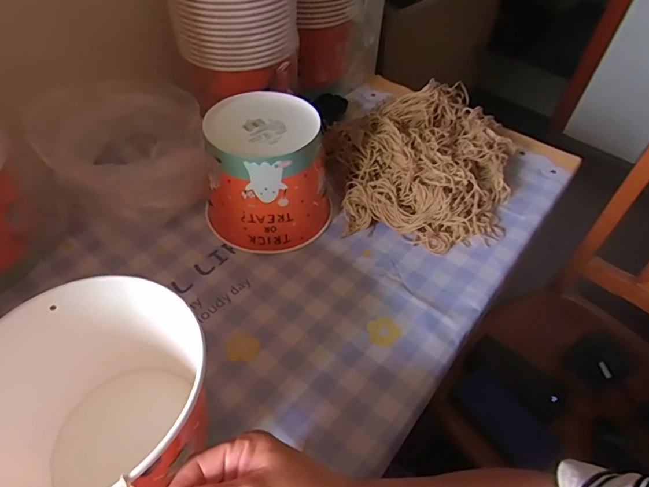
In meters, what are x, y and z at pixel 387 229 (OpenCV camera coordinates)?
(0.081, -0.018, 0.563)

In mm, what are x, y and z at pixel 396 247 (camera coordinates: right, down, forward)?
(91, 5, 550)

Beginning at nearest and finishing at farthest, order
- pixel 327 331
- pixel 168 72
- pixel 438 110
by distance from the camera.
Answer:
pixel 327 331, pixel 438 110, pixel 168 72

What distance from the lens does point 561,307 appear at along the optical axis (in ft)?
2.881

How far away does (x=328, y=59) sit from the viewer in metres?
0.724

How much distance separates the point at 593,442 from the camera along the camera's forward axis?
2.228ft

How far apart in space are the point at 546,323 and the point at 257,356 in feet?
2.095

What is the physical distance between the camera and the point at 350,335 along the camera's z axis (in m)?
0.467

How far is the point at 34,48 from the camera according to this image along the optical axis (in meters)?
0.799

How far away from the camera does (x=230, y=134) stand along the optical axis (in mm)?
488

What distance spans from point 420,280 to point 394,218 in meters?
0.088

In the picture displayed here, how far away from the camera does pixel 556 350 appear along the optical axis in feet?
2.665

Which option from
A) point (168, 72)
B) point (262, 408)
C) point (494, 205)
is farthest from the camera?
point (168, 72)

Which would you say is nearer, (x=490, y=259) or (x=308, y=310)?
(x=308, y=310)

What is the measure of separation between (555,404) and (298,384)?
0.505 metres

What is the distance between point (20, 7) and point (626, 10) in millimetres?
1553

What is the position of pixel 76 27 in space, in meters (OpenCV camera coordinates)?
(-0.457, -0.398, 0.805)

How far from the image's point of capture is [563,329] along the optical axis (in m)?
0.830

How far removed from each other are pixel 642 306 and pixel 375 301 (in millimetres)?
644

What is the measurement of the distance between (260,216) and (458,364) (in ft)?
1.429

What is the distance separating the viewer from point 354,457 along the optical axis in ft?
1.262

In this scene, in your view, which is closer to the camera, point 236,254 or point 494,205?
point 236,254

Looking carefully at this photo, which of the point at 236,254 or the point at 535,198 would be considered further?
the point at 535,198
